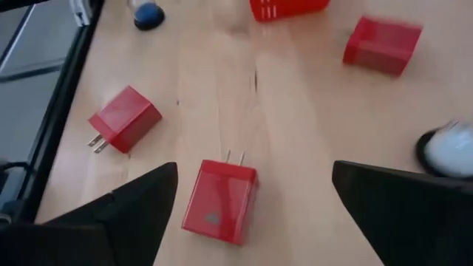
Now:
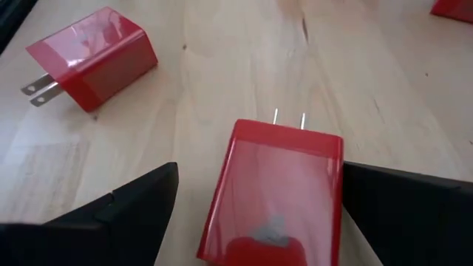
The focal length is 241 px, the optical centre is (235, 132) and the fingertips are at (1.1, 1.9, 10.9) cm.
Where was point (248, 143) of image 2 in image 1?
[208, 174]
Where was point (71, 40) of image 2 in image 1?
[111, 113]
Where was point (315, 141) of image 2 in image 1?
[242, 172]
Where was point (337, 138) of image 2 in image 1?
[251, 170]
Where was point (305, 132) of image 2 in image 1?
[238, 167]
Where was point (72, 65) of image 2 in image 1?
[113, 129]
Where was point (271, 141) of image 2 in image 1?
[220, 172]
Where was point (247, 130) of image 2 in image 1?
[208, 166]
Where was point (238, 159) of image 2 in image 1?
[201, 183]
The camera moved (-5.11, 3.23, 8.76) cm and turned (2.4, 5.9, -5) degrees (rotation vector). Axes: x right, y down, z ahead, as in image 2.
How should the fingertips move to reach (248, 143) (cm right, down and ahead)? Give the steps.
Match in image 1: (208, 174)
Lens distortion: small
Corrected for the turn = (208, 174) rotated by (-2.4, -5.9, 5) degrees = (178, 182)
Parallax in x = 178 - 248 = -70 px
Pixels from centre = 178 - 235 = -57 px
Depth = (focal length × move right - pixels from centre × move ahead) / parallax = (241 × (-5.11) - (-57) × 8.76) / (-70) = (-1231.51 - (-499.32)) / (-70) = -732.19 / (-70) = 10.5 cm
Right of the camera = (x - centre x) × depth / focal length = (248 - 235) × 10.5 / 241 = 0.6 cm
Down from the camera = (y - centre y) × depth / focal length = (143 - 132) × 10.5 / 241 = 0.5 cm
From the fingertips = (right, down, depth) - fingertips = (0.6, 0.5, 10.5) - (1.1, 1.9, 10.9) = (-0.5, -1.4, -0.4) cm
Between the fingers? maybe
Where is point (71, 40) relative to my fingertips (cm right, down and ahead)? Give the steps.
Match in image 1: (111, 113)
Lens distortion: small
Corrected for the turn = (111, 113) rotated by (-2.4, -5.9, 5) degrees = (80, 110)
Parallax in y = 110 - 40 = 70 px
Pixels from centre = 110 - 132 = -22 px
Depth = (focal length × move down - pixels from centre × move ahead) / parallax = (241 × 3.23 - (-22) × 8.76) / 70 = (778.43 - (-192.72)) / 70 = 971.15 / 70 = 13.9 cm
Right of the camera ≈ -9.6 cm
Down from the camera ≈ -5.4 cm
From the fingertips = (right, down, depth) - fingertips = (-9.6, -5.4, 13.9) - (1.1, 1.9, 10.9) = (-10.7, -7.3, 3.0) cm
Between the fingers? no
